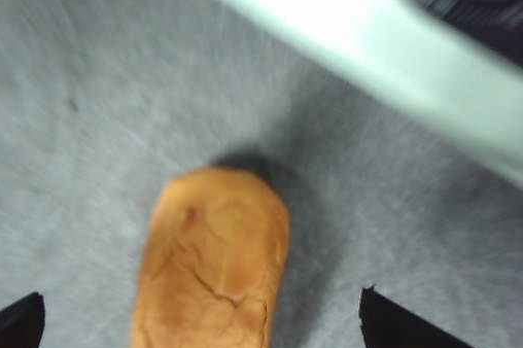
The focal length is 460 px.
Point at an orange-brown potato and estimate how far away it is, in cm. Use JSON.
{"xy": [215, 252], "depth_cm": 13.8}
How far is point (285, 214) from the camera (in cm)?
15.1
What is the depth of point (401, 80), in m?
0.117
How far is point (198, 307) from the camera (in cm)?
13.7
